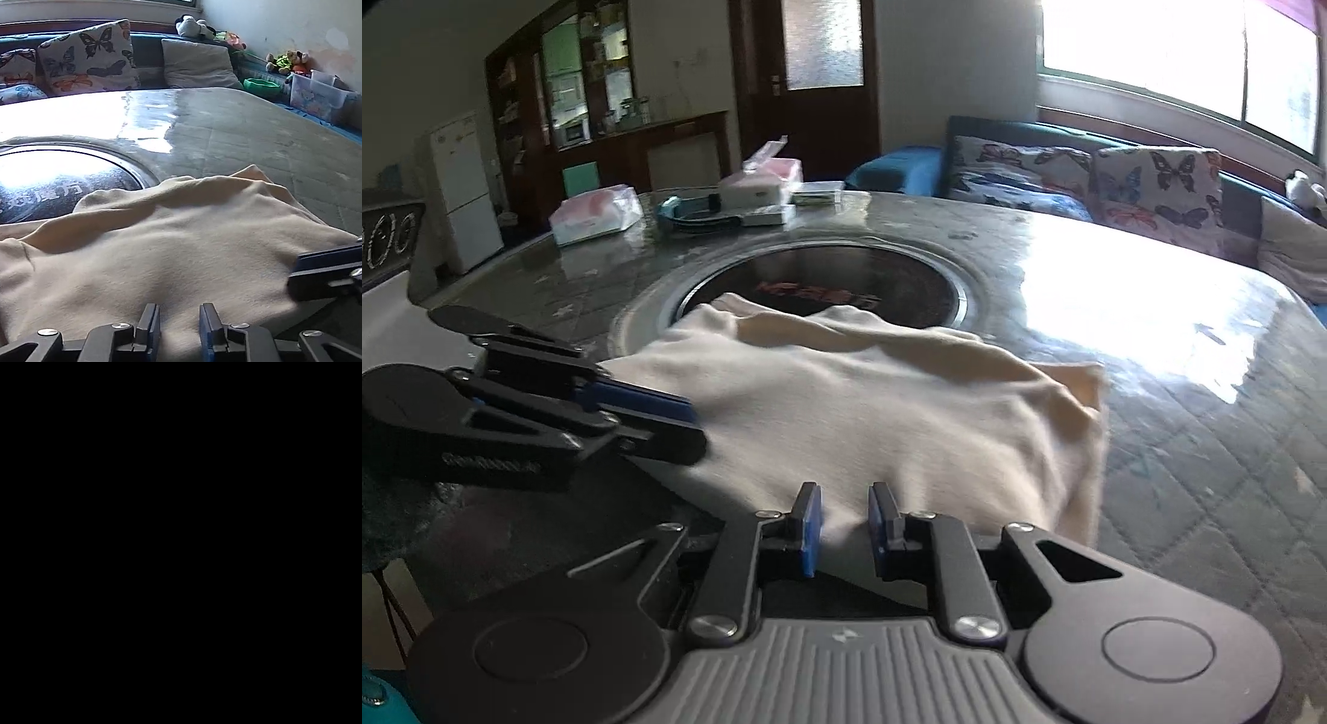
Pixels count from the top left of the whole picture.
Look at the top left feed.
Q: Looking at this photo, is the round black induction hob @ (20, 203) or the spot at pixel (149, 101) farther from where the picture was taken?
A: The spot at pixel (149, 101).
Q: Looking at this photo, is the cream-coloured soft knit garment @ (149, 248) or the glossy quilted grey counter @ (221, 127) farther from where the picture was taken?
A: The glossy quilted grey counter.
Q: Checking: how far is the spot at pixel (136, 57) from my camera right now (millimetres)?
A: 2193 mm.
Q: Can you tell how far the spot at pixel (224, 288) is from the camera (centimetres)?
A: 18.5 cm.
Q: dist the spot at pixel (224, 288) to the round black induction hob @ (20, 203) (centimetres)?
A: 19.9 cm.
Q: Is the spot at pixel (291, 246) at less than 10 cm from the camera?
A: No.
